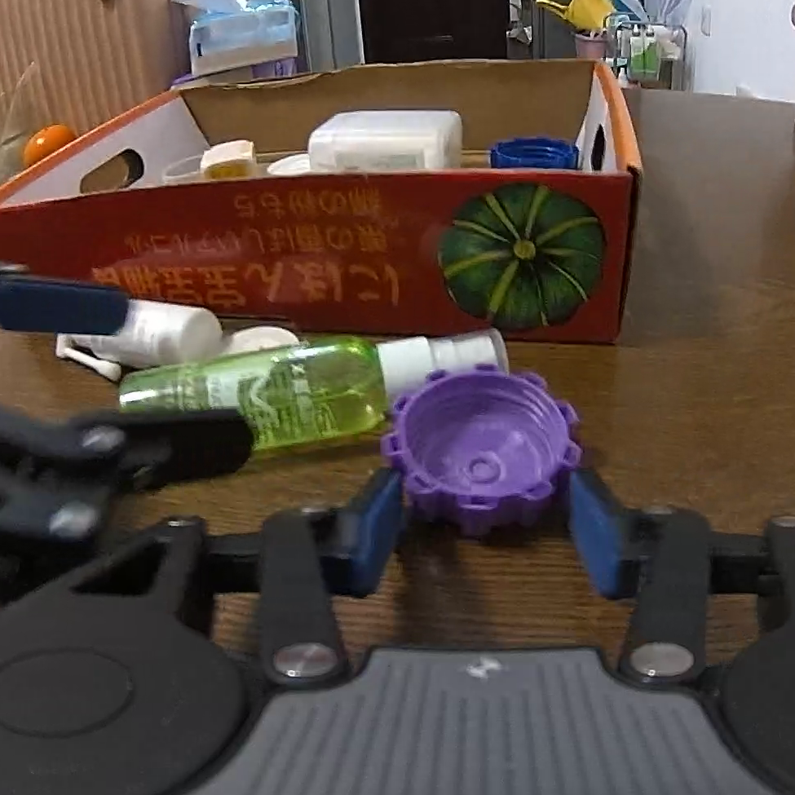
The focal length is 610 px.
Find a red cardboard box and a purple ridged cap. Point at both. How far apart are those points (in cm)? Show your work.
Red cardboard box: pixel (322, 273), depth: about 22.5 cm
Purple ridged cap: pixel (483, 450), depth: about 15.6 cm
Difference in the image plane: about 8.2 cm
Depth difference = 22.5 - 15.6 = 6.9 cm
Distance = sqrt(difference in the image plane^2 + depth difference^2) = sqrt(8.2^2 + 6.9^2) = 10.7 cm
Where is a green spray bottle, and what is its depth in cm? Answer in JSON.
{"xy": [273, 383], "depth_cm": 17.5}
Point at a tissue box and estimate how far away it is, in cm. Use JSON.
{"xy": [240, 33], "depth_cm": 47.2}
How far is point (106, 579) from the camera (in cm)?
7.0
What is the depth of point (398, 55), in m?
4.442
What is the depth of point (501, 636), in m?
0.137
